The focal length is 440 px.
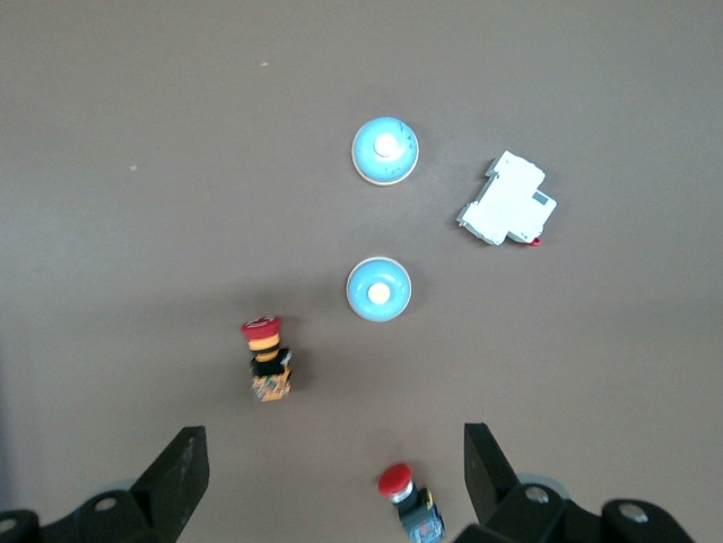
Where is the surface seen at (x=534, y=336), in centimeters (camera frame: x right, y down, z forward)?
(17.3, 6.4, 44.2)

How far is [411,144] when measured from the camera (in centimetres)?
40.0

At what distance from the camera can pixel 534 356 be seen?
0.444m

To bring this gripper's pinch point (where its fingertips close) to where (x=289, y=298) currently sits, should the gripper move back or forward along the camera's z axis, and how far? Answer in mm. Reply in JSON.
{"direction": "forward", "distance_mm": 282}

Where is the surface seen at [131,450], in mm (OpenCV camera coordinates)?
(-249, 190, 465)

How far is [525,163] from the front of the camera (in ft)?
1.293

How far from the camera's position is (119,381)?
0.458m

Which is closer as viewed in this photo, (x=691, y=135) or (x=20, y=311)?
(x=691, y=135)

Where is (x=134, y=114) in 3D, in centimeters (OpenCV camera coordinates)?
(-22.9, -15.8, 43.3)

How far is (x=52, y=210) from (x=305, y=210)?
0.856 feet

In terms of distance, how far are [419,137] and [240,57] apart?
0.632ft

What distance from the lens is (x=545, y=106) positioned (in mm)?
422

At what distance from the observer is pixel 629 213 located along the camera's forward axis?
42.8cm

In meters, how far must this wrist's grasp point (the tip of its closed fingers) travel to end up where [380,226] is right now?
0.295

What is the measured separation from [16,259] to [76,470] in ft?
0.765

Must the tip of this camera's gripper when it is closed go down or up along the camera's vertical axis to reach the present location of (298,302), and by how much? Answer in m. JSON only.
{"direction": "up", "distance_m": 0.030}

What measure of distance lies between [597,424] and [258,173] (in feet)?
1.414

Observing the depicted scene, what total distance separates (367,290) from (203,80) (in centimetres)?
26.2

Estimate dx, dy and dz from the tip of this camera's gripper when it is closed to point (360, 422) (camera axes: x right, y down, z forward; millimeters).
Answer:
(8, 96, 291)

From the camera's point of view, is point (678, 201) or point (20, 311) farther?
point (20, 311)

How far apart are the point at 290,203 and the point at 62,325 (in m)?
0.273

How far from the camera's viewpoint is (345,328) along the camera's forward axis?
0.447 metres

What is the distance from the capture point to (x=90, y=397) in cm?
46.0

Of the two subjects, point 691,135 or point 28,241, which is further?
point 28,241

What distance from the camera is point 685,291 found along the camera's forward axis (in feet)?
1.422
